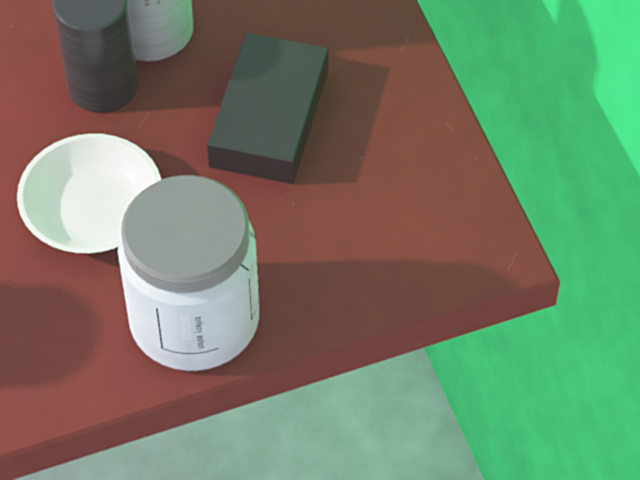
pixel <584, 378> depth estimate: 148.7 centimetres
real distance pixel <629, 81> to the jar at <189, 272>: 34.2 centimetres
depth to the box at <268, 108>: 116.7 centimetres
